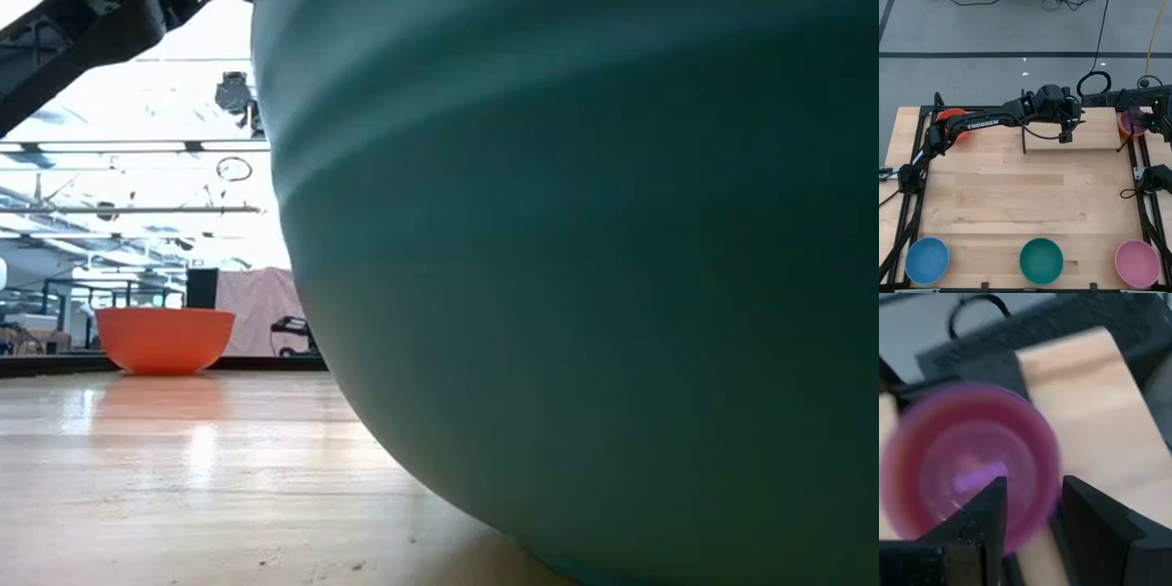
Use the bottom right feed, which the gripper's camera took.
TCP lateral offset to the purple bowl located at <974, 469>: left: 37 mm
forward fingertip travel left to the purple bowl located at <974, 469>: 88 mm
